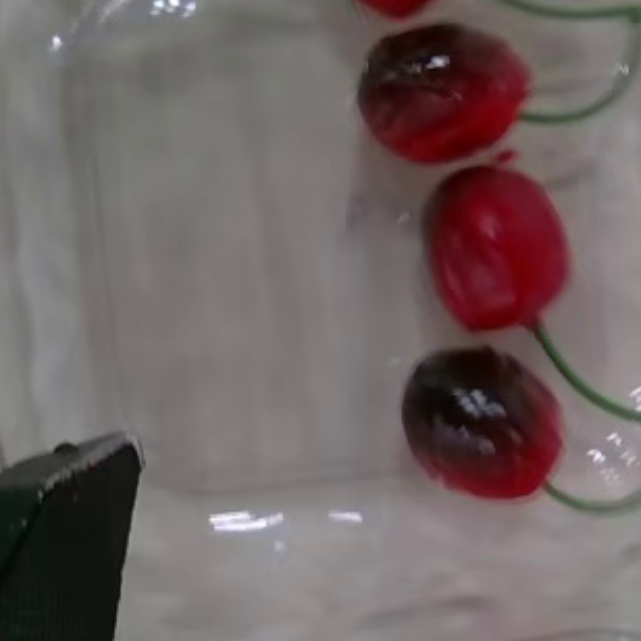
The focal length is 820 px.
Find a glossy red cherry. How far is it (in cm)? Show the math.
Position in the image: (444, 88)
Edges: (364, 69), (514, 119)
Apparent size = sqrt((514 - 364)^2 + (119 - 69)^2) = 158 px
Real size: about 2.9 cm
Distance = focal length * real size / apparent size = 820 * 2.9 / 158 = 15.1 cm
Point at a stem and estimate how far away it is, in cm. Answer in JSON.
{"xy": [639, 419], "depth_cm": 17.5}
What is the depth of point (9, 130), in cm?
15.8
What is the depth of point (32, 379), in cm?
16.0
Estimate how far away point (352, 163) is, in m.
0.17
